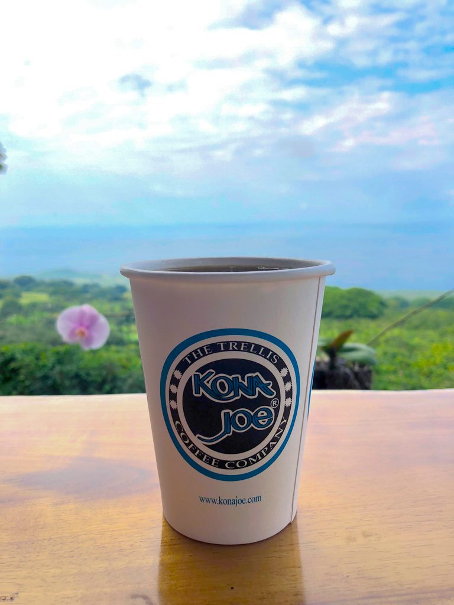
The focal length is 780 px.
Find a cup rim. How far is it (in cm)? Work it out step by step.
Pixel: (227, 276)
Endpoints: (120, 269), (334, 267)
Apparent size = sqrt((334 - 120)^2 + (269 - 267)^2) = 214 px
Physical size ≈ 8.8 cm
Distance from the camera = focal length * physical size / apparent size = 780 * 8.8 / 214 = 32.1 cm
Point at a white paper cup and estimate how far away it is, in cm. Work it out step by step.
Pixel: (229, 387)
Endpoints: (227, 259), (229, 543)
Apparent size = sqrt((229 - 227)^2 + (543 - 259)^2) = 284 px
Physical size ≈ 11.7 cm
Distance from the camera = focal length * physical size / apparent size = 780 * 11.7 / 284 = 32.1 cm
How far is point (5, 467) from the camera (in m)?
0.407
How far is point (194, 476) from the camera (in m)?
0.333
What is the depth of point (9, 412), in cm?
47.5
